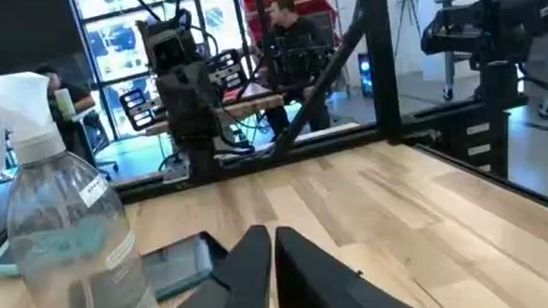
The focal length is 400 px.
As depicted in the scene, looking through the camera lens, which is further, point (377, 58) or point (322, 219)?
point (377, 58)

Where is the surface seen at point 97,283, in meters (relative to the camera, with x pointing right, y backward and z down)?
(-0.125, -0.267, 0.092)

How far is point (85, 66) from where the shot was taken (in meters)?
3.64

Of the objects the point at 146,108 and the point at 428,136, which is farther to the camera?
the point at 428,136

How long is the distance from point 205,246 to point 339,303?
1.543 feet

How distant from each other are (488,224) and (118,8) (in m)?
3.97

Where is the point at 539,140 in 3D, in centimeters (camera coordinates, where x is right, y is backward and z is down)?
(179.8, -288.6, -8.7)

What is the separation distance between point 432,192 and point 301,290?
0.51 m

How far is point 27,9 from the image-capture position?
135.66 inches

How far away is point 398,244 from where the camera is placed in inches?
17.25

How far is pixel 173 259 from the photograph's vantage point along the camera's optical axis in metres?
0.50

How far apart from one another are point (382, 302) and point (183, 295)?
39.6 centimetres

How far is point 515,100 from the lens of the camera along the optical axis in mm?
789

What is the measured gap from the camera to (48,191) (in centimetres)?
25.8

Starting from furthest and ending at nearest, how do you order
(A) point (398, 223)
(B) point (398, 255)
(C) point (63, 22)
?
(C) point (63, 22), (A) point (398, 223), (B) point (398, 255)

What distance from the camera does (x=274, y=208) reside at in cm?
59.5

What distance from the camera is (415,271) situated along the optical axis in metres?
0.39

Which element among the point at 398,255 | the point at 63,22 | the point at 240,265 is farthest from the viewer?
the point at 63,22

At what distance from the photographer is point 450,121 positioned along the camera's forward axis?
31.10 inches

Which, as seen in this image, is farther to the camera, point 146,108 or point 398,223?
point 146,108

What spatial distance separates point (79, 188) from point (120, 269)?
0.07 meters

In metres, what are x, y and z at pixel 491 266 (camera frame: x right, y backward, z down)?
(0.198, -0.377, 0.103)

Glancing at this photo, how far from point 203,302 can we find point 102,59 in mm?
4162
